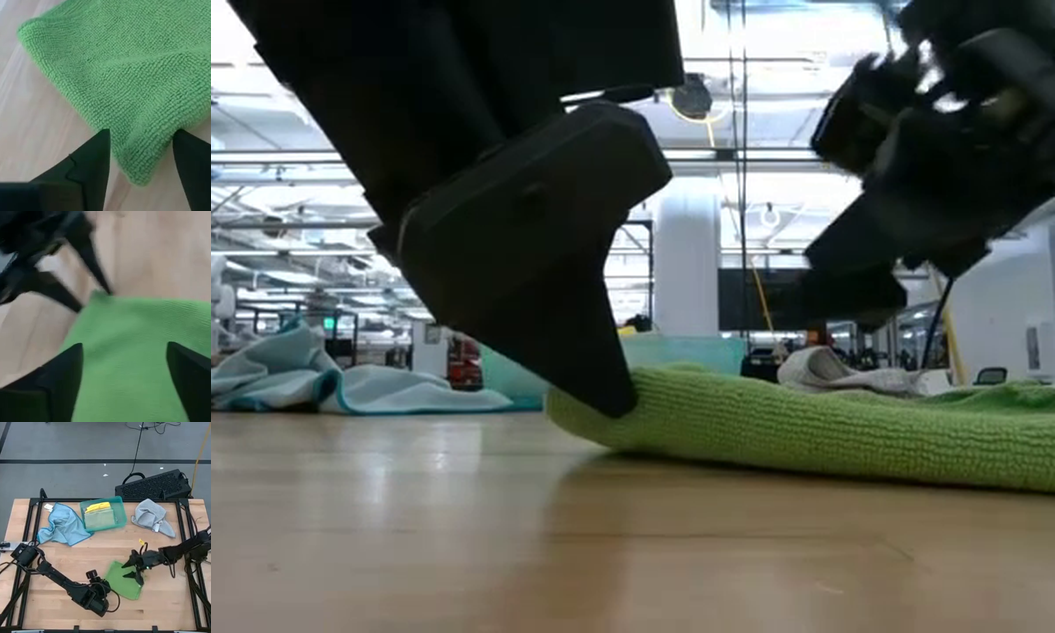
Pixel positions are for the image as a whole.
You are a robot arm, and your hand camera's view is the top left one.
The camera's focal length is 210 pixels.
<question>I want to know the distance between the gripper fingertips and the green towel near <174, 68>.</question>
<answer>4.4 cm</answer>
